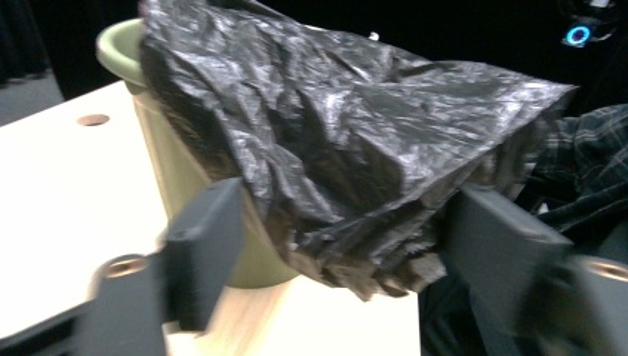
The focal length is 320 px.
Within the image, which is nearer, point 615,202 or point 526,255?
point 526,255

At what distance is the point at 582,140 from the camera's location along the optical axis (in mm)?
468

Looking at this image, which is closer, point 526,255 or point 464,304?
point 526,255

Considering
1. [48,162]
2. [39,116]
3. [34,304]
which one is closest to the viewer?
[34,304]

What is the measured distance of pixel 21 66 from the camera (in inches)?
80.45

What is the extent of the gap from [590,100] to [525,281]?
1426 mm

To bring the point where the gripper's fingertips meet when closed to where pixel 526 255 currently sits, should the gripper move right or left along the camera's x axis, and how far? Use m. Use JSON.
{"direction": "right", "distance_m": 0.033}

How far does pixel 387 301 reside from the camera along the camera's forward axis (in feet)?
0.99

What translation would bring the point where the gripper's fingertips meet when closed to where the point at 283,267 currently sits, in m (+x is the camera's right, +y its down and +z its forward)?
(-0.037, 0.076, 0.180)

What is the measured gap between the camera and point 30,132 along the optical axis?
1.522 ft

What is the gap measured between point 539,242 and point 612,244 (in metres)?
0.39

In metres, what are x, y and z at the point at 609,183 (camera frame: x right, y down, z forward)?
(0.366, 0.007, 0.393)

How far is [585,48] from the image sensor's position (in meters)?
1.12

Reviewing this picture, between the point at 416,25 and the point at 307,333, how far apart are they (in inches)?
49.48

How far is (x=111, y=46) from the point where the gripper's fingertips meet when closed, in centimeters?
18.2

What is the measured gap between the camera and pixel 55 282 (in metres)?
0.28

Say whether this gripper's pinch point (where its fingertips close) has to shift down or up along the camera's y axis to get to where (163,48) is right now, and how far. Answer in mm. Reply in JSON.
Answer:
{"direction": "up", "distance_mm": 56}

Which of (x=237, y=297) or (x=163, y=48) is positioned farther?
(x=237, y=297)

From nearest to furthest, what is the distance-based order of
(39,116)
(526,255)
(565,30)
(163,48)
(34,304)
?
(526,255), (163,48), (34,304), (39,116), (565,30)

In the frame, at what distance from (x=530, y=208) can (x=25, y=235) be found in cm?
71.2

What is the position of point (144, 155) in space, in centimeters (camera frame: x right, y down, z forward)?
(-23.8, -3.2, 45.2)

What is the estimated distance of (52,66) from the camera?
4.355 ft

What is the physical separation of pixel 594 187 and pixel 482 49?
3.253 feet

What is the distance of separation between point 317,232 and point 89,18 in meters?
1.74

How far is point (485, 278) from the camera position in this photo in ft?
0.25

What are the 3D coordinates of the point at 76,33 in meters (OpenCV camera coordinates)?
(-1.007, -0.613, 1.354)

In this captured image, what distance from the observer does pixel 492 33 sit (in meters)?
1.18
